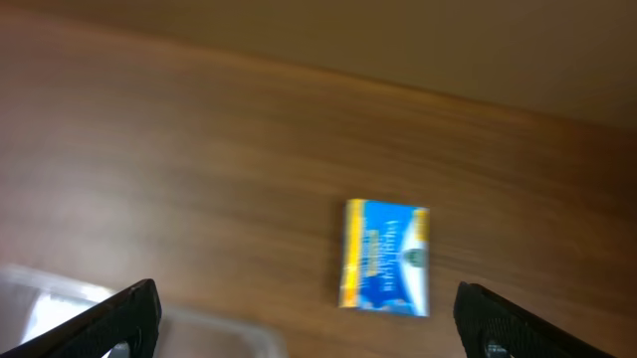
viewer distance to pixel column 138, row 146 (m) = 0.383
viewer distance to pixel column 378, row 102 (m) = 0.435
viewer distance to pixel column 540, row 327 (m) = 0.065
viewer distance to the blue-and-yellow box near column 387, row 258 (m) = 0.333
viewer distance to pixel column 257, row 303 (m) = 0.328
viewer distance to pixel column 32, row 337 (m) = 0.300
